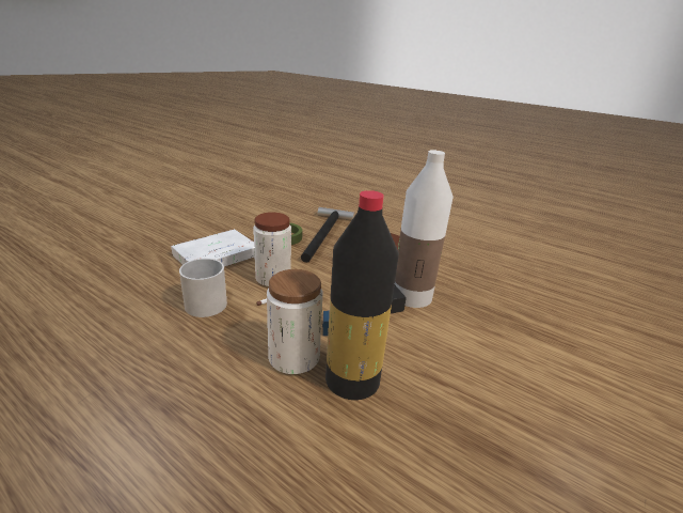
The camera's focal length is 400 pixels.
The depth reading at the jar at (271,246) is 81.5 centimetres.
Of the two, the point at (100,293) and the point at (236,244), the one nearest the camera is the point at (100,293).
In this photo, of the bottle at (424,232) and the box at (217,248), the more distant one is the box.
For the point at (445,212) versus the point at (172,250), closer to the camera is the point at (445,212).
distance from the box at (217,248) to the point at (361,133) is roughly 167.9 centimetres
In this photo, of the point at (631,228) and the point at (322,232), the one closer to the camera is the point at (322,232).
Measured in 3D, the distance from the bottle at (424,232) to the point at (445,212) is 5.4 centimetres.
